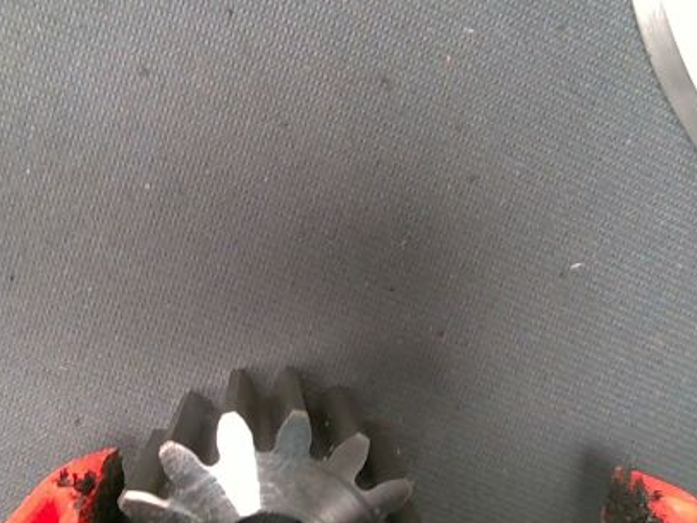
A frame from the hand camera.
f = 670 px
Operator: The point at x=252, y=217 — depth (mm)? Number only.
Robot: 107
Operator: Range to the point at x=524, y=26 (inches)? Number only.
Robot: 4.4
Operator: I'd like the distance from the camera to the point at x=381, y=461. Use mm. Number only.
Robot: 94
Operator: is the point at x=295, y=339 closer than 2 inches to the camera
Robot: No.
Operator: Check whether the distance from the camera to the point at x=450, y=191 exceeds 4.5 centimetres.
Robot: Yes.
